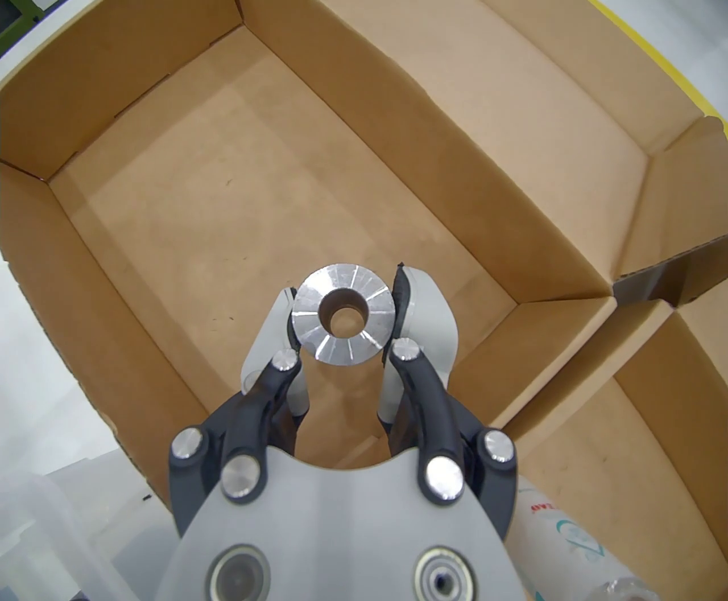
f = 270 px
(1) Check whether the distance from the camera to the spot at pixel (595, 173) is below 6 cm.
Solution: No
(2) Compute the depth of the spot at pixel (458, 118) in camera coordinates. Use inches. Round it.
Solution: 5
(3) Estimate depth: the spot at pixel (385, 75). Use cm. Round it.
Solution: 13
